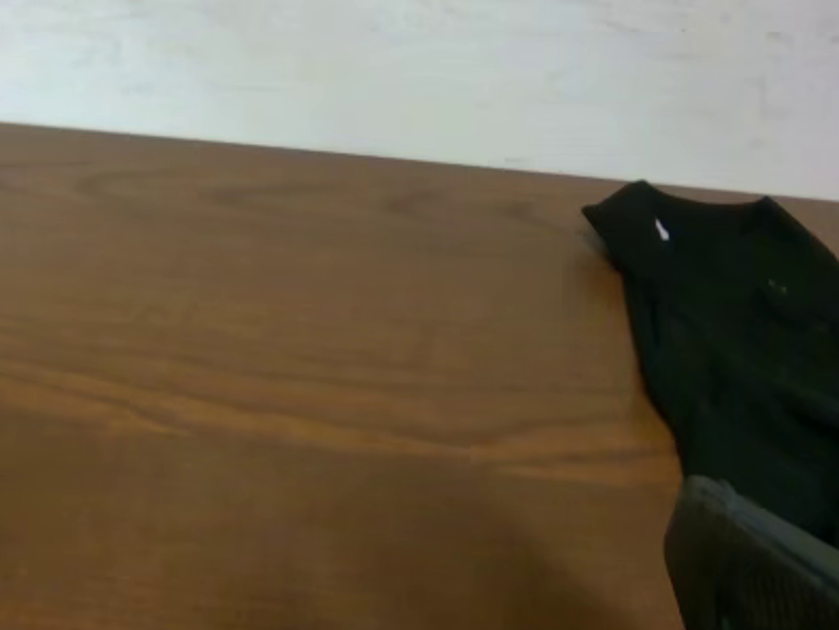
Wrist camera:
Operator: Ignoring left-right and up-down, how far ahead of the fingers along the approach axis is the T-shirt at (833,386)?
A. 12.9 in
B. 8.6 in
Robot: B
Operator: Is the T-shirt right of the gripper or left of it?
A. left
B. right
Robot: B
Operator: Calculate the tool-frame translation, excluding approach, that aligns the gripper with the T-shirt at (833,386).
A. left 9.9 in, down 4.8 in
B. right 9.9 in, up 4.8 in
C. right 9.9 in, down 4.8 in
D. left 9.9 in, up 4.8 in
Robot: C
